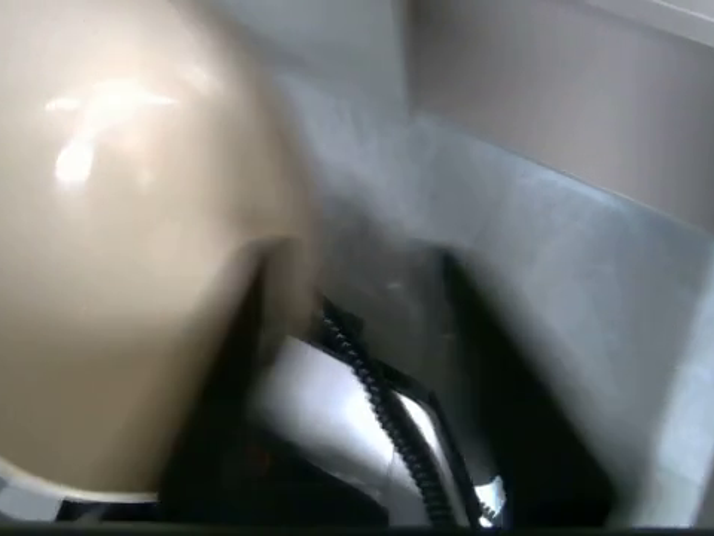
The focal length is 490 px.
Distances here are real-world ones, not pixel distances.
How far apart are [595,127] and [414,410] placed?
0.35 m

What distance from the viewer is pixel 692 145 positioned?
0.50 metres

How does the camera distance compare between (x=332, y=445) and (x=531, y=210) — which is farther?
(x=531, y=210)

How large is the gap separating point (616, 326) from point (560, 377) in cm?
9.2

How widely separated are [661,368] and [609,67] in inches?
14.18

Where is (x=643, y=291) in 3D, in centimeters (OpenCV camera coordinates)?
(34.8, 2.8, 61.8)

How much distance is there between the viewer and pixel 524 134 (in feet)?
1.76

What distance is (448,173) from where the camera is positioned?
0.65 meters

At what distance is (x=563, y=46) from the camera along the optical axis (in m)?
0.53

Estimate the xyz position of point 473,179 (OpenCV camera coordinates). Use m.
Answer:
(0.149, -0.115, 0.642)

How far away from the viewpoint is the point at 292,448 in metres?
0.44

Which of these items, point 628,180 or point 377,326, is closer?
point 628,180

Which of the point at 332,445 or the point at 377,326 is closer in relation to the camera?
the point at 332,445

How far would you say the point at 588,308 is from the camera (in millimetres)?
626

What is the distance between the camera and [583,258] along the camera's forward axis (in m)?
0.63

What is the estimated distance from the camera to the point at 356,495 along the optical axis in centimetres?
42.8

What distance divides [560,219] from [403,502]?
39.8 centimetres

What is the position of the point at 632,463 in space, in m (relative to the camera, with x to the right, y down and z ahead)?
(0.337, 0.241, 0.621)

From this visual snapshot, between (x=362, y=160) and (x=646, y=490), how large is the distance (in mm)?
546

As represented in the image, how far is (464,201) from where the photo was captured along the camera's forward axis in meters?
0.64

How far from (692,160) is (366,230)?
360 millimetres
